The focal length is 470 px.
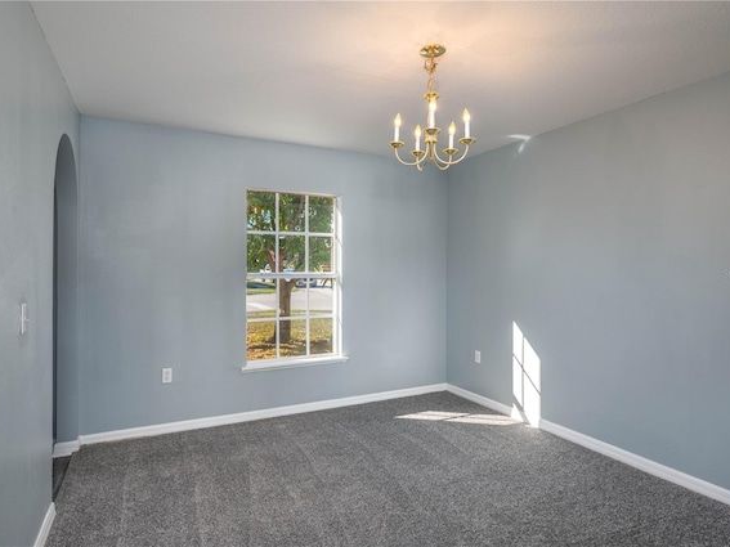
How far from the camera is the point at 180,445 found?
3.49 metres

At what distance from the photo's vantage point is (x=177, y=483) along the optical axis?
2.90 meters

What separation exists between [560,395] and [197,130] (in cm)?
362

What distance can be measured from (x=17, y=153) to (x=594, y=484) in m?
3.48

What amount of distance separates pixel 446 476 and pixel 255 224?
2.56 meters

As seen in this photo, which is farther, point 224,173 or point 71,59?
point 224,173

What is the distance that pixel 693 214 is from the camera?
2.93 m

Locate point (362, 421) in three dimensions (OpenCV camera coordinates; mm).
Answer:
(-24, 1270, 4071)

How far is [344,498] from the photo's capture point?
108 inches

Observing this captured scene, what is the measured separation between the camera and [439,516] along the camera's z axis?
256 cm

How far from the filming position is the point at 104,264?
354 centimetres

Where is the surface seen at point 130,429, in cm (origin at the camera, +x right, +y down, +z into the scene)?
(-182, 121, 365)

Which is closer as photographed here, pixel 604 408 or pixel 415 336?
pixel 604 408

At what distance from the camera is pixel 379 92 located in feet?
9.87

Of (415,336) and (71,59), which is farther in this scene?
(415,336)

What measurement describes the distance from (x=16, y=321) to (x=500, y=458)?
117 inches

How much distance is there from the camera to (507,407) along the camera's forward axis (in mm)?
4337

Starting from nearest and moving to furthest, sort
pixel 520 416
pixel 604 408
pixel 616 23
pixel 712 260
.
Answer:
pixel 616 23 < pixel 712 260 < pixel 604 408 < pixel 520 416

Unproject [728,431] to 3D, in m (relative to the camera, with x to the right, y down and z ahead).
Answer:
(2.09, 0.91, 2.78)

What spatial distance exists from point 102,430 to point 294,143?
2798 mm

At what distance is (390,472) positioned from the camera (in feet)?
10.1

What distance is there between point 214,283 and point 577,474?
303 cm

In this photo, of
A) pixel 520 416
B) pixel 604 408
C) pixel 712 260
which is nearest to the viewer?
pixel 712 260
